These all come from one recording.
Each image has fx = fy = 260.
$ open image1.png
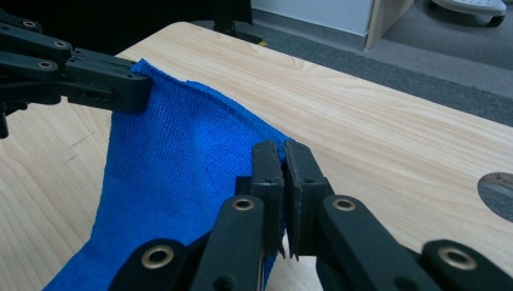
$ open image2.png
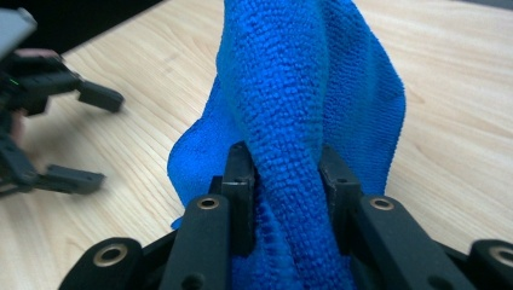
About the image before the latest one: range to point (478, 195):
22 cm
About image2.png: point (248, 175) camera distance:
8 cm
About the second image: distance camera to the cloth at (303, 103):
8 cm
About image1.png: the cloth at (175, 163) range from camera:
16 cm
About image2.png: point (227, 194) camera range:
8 cm
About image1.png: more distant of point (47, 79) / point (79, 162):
point (79, 162)
